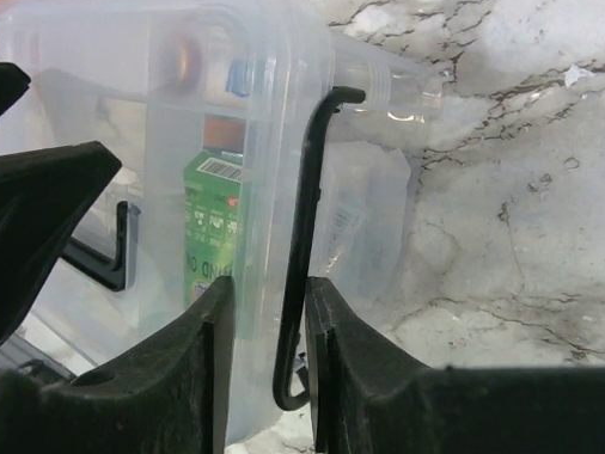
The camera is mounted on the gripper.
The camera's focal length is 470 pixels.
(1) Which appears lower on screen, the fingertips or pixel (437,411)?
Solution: Pixel (437,411).
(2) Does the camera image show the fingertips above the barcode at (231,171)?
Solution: No.
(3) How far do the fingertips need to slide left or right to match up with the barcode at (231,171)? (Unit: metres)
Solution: Left by 0.013 m.
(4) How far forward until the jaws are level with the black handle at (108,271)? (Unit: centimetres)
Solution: Around 3.2 cm.
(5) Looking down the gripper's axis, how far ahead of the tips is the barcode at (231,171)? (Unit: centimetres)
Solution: Around 3.2 cm.
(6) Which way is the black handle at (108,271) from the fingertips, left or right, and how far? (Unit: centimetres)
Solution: Left by 7.1 cm.
